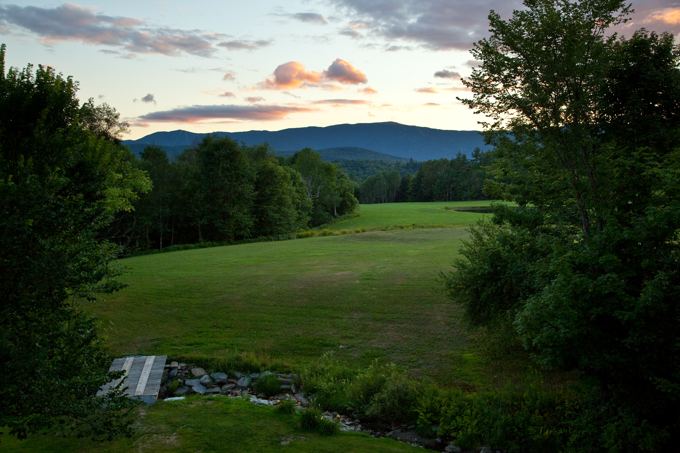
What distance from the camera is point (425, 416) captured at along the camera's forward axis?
11188mm

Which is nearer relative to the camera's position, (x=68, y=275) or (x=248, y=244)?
(x=68, y=275)

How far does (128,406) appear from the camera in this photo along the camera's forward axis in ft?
24.0

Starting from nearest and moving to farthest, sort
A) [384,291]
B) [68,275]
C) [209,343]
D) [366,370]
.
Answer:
[68,275] → [366,370] → [209,343] → [384,291]

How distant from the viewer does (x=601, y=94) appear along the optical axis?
1104 cm

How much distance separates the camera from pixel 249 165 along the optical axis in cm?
5572

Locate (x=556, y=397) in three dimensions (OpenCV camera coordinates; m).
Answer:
(6.22, 4.92, 11.51)

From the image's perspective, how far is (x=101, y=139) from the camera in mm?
11305

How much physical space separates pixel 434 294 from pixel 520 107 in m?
12.5

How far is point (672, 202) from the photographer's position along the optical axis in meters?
8.56

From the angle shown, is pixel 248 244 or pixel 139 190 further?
pixel 248 244

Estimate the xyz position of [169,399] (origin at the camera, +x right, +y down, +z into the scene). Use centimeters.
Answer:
(-516, 525, 1213)

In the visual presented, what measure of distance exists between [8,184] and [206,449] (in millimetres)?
6655

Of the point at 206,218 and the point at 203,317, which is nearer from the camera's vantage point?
the point at 203,317

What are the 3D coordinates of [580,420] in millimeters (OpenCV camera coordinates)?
(5944, 4813, 9930)

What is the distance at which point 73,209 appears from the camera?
7.29 metres

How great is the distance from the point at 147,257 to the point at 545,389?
35968mm

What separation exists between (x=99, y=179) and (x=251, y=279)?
696 inches

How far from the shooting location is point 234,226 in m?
53.0

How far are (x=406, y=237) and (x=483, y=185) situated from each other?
30742mm

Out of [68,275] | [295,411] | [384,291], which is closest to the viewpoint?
[68,275]

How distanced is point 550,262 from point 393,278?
15.7m

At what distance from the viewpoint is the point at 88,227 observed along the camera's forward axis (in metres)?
7.84
